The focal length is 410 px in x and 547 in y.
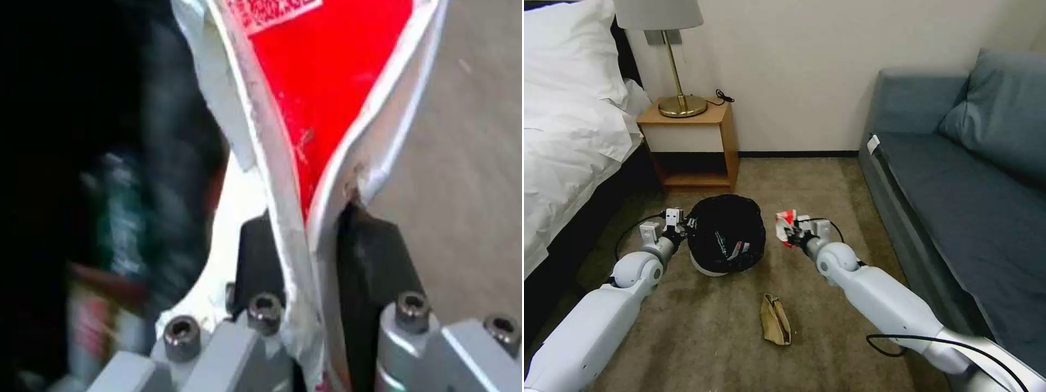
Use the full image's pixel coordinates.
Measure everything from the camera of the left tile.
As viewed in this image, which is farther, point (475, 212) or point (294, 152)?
point (475, 212)

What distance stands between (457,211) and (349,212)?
39.9cm

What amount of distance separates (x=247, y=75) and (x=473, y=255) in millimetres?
397

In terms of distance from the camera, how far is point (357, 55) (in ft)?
0.37

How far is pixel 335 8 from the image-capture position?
0.372ft

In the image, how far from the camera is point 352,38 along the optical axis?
11.2 cm

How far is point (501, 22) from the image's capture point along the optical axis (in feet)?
1.93

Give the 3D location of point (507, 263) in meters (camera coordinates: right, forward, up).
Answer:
(0.255, 0.411, -0.052)

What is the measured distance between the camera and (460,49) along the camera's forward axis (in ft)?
1.91

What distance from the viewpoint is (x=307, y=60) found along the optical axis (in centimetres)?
11.6

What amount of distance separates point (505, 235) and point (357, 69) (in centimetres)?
39.6

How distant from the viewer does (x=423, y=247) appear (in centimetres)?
45.7

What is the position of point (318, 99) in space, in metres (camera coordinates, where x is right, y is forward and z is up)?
(0.016, 0.115, 0.020)

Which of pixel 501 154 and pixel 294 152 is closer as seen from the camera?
pixel 294 152

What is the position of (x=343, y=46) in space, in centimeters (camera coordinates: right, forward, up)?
(2.3, 11.3, 3.1)

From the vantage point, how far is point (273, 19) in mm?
119

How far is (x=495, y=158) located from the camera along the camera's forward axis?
18.77 inches

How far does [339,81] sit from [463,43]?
563 mm

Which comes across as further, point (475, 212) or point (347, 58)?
point (475, 212)

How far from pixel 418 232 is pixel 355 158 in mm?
394
